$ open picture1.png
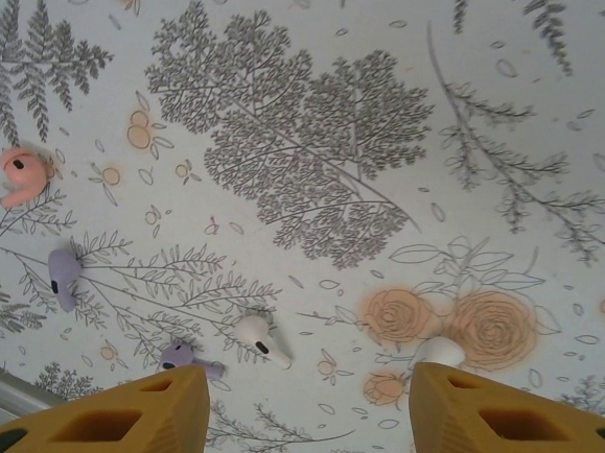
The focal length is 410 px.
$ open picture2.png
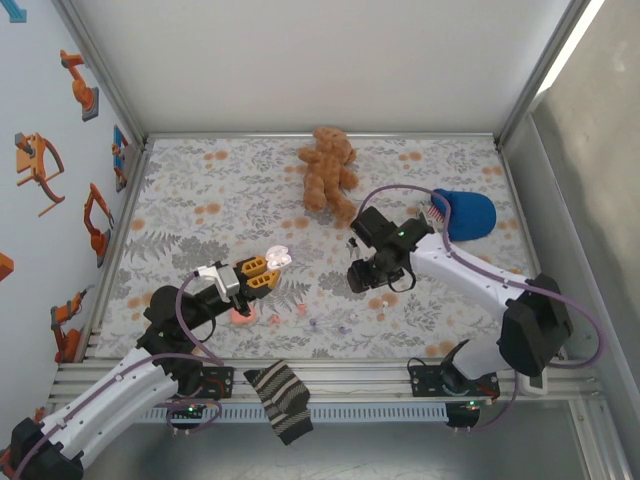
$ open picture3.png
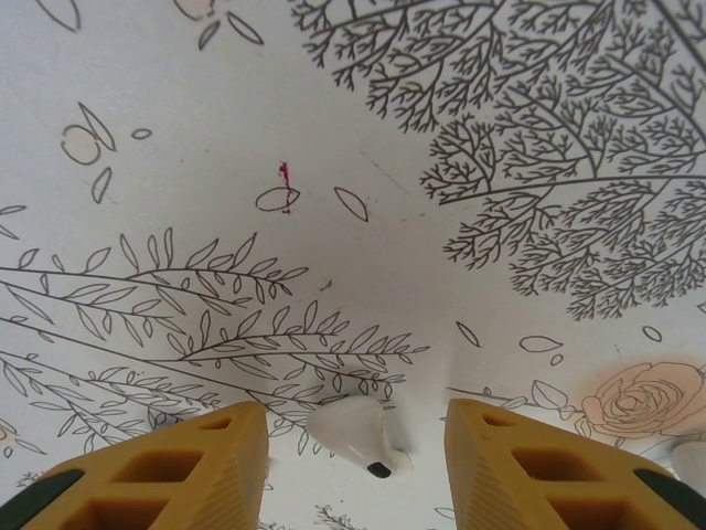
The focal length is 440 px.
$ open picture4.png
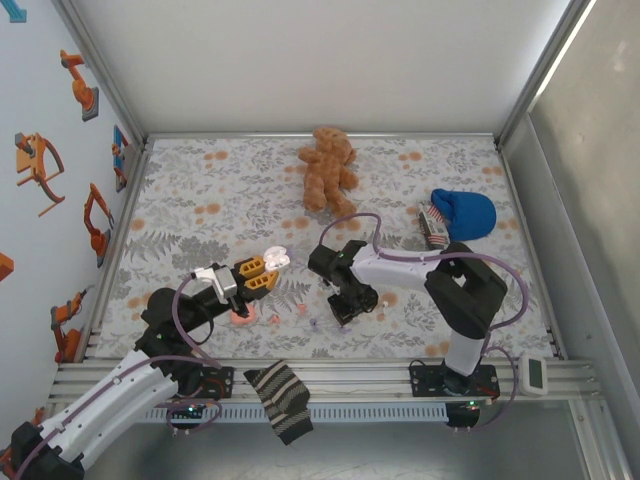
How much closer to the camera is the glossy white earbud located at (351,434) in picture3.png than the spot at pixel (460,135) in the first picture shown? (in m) 0.074 meters.
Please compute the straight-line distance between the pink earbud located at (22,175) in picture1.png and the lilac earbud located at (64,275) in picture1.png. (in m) Around 0.050 meters.
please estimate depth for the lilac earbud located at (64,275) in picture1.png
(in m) Around 0.200 meters.
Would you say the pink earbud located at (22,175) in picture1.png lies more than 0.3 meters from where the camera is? No.
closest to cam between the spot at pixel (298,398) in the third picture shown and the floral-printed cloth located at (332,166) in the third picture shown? The floral-printed cloth located at (332,166) in the third picture shown.
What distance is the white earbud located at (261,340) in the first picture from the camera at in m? Around 0.190 meters.
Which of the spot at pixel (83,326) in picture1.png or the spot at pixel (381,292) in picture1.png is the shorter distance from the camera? The spot at pixel (381,292) in picture1.png.
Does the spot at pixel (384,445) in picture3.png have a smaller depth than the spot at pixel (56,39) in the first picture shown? Yes.
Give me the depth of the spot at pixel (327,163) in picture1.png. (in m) Around 0.174 meters.
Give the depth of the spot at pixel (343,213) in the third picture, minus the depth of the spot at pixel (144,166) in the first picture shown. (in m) -0.117 meters.
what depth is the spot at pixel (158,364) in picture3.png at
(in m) Around 0.092 meters.
